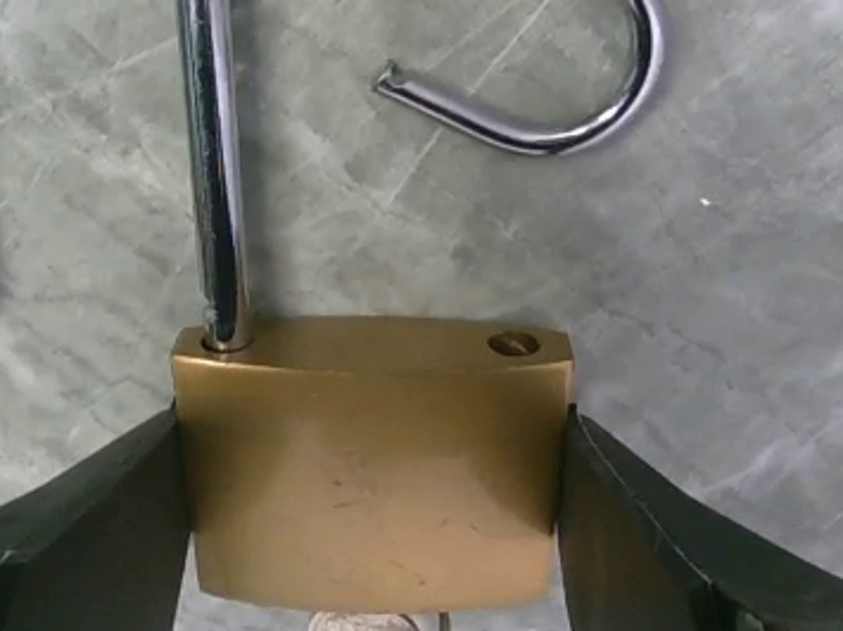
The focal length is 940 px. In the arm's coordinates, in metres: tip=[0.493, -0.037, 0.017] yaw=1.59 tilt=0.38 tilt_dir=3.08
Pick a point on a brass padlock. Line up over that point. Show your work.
Brass padlock: pixel (366, 454)
Where the gripper would land: (368, 435)
Gap right in the image ≈ -0.001 m
Gap up in the image ≈ 0.006 m, ignoring height (the point only appears below the landing spot because of the viewpoint)
Image right, in the arm's axes = (cos(yaw), sin(yaw)) = (cos(1.59), sin(1.59)) = (-0.019, 1.000)
Image up, in the arm's axes = (-sin(yaw), cos(yaw)) = (-1.000, -0.019)
Move = gap right × image right + gap up × image up = -0.001 × (-0.019, 1.000) + 0.006 × (-1.000, -0.019) = (-0.006, -0.001) m
New position = tip + move = (0.493, -0.037) + (-0.006, -0.001) = (0.487, -0.038) m
Length of the move = √((-0.006)² + (-0.001)²) = 0.006 m
Lined up already (within 0.02 m)? 0.006 < 0.02, so yes
